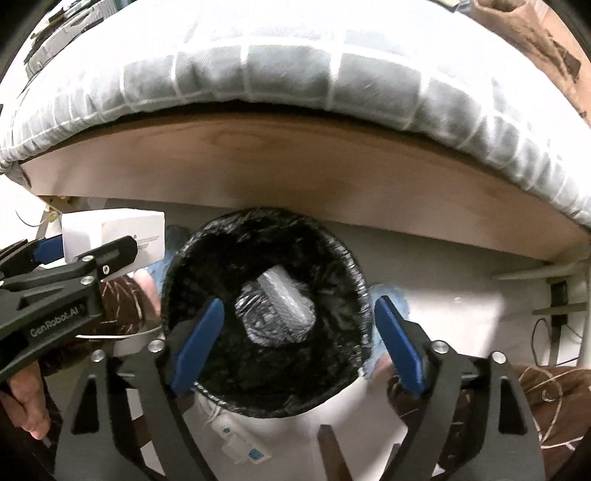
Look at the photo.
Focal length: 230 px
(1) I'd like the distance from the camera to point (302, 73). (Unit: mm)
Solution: 97 mm
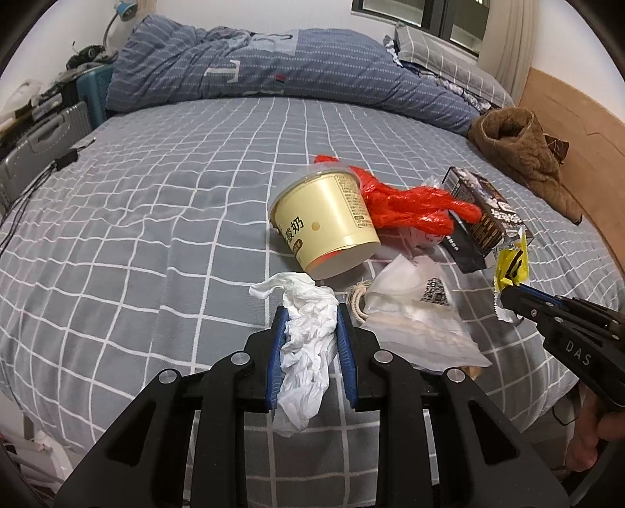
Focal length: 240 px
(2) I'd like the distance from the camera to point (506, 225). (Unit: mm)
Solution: 228 mm
